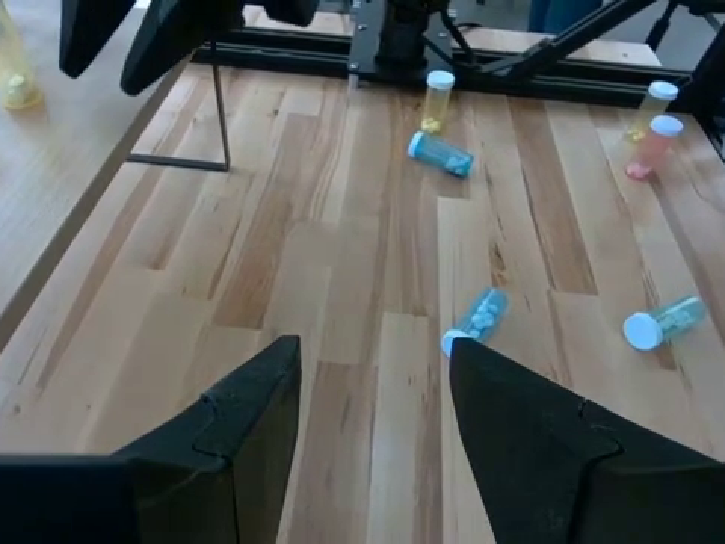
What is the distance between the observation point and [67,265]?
0.384 metres

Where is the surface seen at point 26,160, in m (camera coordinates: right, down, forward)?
(-0.173, -0.057, 0.242)

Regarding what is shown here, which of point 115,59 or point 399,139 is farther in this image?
point 399,139

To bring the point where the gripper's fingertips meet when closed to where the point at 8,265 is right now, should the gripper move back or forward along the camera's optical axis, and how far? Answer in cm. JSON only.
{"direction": "forward", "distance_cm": 8.8}

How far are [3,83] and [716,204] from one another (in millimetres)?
607

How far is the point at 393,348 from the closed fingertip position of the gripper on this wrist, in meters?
0.253

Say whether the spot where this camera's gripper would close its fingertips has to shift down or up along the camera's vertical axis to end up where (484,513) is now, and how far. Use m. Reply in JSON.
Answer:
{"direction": "down", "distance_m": 0.123}

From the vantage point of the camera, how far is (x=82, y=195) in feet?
0.755

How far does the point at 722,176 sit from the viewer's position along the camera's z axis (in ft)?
1.751

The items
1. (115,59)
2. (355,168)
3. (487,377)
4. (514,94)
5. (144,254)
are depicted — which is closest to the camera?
(487,377)

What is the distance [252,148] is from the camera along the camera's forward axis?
1.644 feet

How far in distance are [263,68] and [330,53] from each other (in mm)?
85

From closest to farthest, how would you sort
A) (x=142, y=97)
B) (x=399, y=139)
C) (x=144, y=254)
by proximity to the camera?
1. (x=142, y=97)
2. (x=144, y=254)
3. (x=399, y=139)

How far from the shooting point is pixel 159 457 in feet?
0.183

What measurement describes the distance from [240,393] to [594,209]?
1.576ft

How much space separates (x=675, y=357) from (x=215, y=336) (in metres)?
0.345

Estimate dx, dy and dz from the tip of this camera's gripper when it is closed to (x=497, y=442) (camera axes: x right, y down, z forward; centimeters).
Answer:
(1.8, 0.9, -2.6)

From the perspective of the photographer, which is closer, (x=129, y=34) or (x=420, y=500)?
(x=420, y=500)

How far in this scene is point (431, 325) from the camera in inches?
14.78

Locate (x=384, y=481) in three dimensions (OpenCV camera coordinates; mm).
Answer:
(13, 127, 297)

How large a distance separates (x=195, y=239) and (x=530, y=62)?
17.14 inches

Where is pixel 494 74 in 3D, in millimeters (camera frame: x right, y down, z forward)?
(158, -236, 593)

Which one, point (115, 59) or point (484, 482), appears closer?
point (484, 482)

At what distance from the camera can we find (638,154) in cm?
51.0

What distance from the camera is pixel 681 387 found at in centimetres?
35.9

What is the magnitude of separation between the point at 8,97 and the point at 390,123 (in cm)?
36.9

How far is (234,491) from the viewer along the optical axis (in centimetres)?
5.5
